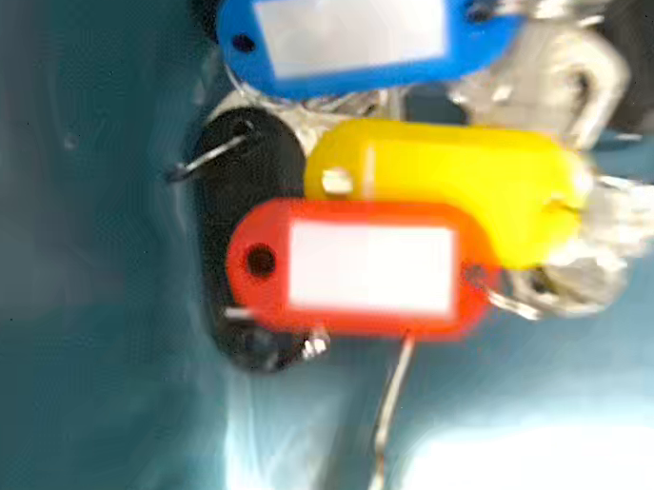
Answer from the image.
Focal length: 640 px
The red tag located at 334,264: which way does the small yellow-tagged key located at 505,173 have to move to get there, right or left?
left
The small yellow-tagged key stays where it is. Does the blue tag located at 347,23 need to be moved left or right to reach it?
right
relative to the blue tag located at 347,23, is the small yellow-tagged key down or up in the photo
down
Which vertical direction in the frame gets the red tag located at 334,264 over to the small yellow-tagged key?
up
